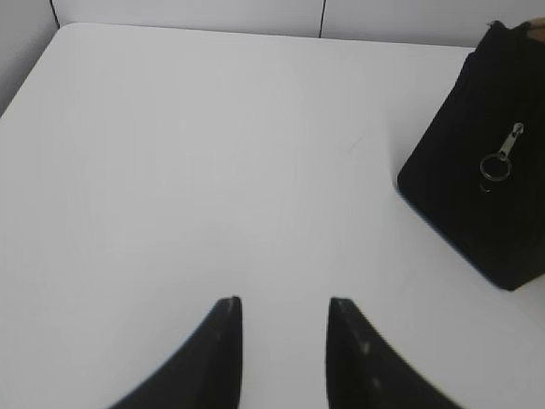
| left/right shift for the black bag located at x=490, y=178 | 17.9 centimetres to the right |
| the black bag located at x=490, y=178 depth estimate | 39.7 centimetres |
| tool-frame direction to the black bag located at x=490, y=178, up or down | down |
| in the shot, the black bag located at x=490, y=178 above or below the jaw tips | above |
